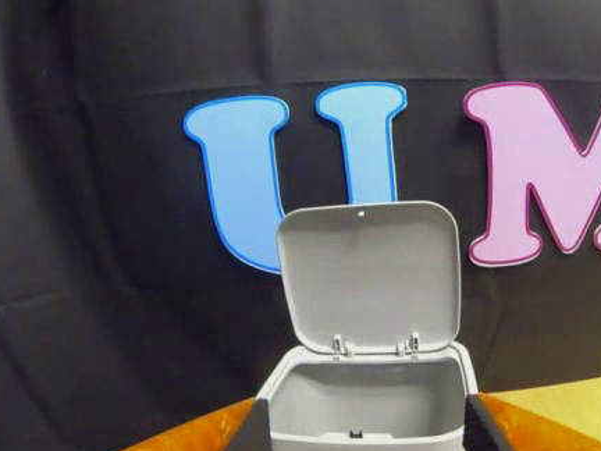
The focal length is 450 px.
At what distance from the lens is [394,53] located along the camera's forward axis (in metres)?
0.598

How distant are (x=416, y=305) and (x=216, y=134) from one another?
414 millimetres

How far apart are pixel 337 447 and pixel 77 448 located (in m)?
0.720

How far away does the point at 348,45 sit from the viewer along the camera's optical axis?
60.7 centimetres

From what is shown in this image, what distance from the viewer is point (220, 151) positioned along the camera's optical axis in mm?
674

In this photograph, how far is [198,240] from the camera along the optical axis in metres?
0.728

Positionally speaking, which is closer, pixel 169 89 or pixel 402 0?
pixel 402 0

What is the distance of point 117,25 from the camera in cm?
66.4

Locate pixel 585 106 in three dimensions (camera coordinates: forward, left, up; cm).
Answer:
(54.8, -42.4, 20.2)

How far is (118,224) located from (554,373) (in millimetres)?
878

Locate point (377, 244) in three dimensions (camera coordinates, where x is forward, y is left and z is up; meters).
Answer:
(0.472, -0.082, -0.023)

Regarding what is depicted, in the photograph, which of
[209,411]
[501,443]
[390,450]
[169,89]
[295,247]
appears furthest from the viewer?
[209,411]

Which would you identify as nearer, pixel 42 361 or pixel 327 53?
pixel 327 53

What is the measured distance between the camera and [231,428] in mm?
132

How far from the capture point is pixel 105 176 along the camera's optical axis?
732 mm

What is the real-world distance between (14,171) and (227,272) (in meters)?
0.447

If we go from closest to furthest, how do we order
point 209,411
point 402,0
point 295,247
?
1. point 295,247
2. point 402,0
3. point 209,411

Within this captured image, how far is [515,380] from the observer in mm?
745

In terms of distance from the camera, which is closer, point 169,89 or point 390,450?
point 390,450

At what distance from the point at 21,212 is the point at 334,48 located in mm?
630

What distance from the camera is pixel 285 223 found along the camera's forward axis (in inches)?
19.14

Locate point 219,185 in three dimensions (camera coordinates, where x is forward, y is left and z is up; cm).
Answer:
(68.9, 12.9, 6.9)

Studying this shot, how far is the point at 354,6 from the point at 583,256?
0.582 meters
